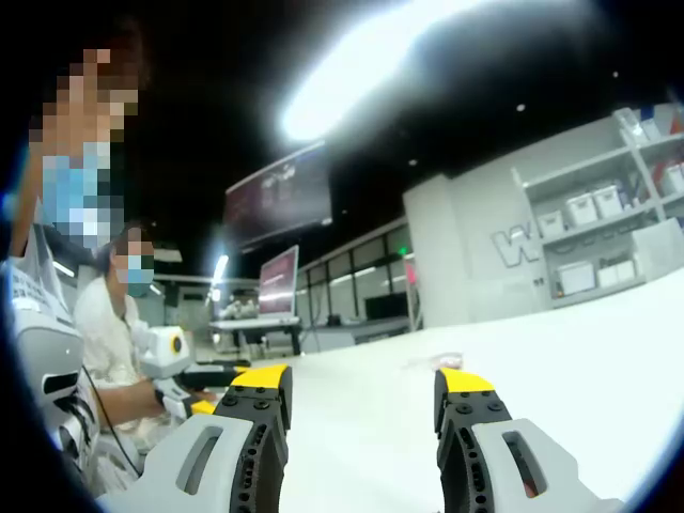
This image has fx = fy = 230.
From the lens, the spot at pixel 453,280 is about 2.58 m away.
In the comparison between the spot at pixel 245,160 and the spot at pixel 323,105, the closer to the camera is the spot at pixel 323,105.
Along the camera's viewing axis, the spot at pixel 345,331 is 2.29 m out.
